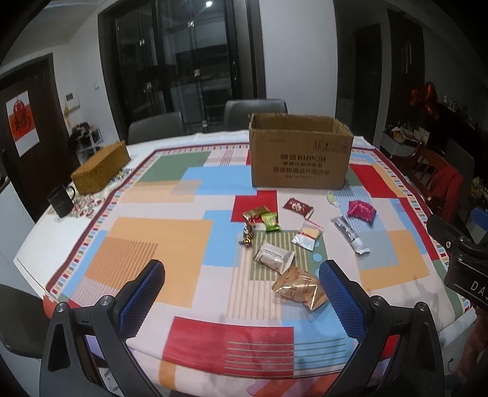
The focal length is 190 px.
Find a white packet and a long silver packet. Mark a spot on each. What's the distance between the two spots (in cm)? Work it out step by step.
White packet: at (274, 255), depth ≈ 28.2 cm
Long silver packet: at (350, 233), depth ≈ 31.0 cm
Difference in the image plane ≈ 15.7 cm
Depth difference = 31.0 − 28.2 = 2.8 cm
Straight-line distance = √(difference in the image plane² + depth difference²) = √(15.7² + 2.8²) = 15.9 cm
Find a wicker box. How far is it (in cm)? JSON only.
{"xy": [101, 168], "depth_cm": 53.7}
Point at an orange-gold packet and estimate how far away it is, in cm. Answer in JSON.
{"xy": [300, 289], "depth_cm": 22.8}
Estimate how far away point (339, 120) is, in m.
3.044
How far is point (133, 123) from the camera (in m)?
0.909
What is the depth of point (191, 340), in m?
0.206
